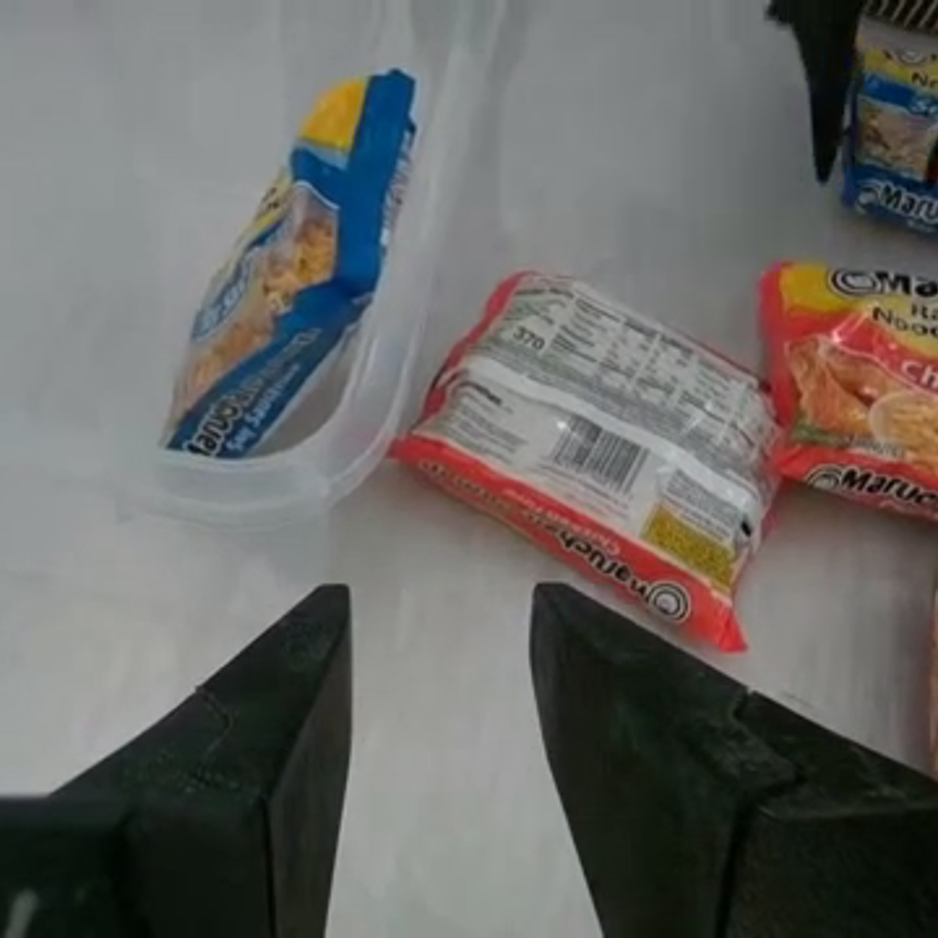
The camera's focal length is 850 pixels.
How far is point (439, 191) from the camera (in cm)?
40.0
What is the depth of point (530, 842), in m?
0.27
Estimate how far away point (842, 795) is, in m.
0.06
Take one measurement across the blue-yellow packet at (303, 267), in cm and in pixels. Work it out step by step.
True size ≈ 14.1 cm
Edge pixels: (200, 453), (408, 79)
Size in pixels = √((408 − 200)² + (453 − 79)²) = 428 px
